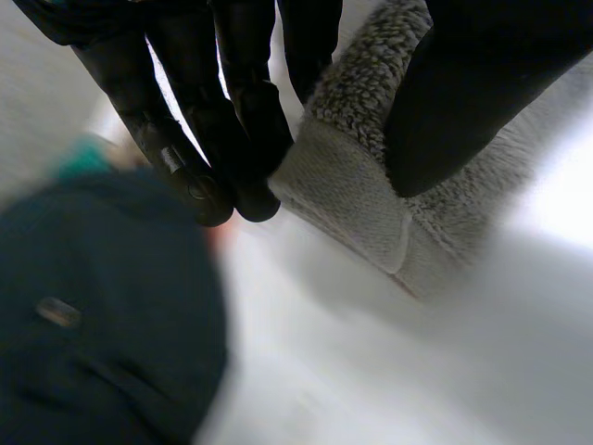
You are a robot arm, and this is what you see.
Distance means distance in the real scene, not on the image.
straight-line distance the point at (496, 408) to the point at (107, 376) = 9.3in
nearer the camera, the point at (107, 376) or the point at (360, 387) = the point at (360, 387)
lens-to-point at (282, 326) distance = 9.2in
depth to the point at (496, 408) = 6.9in
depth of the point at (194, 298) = 10.2in
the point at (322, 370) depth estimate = 8.5in
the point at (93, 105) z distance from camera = 23.3in
